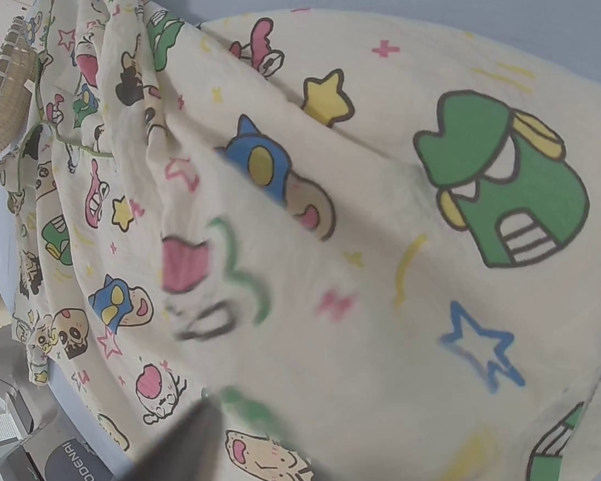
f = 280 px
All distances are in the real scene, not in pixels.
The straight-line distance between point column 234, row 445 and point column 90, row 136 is 24.0 cm.
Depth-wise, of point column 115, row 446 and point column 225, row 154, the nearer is point column 225, row 154.
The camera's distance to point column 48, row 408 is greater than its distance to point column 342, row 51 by 16.7 cm.
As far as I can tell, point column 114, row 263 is 16.4 cm from the camera.
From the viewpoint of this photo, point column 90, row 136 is 18.3 cm away.
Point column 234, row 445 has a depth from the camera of 12.0 cm.
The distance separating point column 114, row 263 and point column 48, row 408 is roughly 31.3 cm.
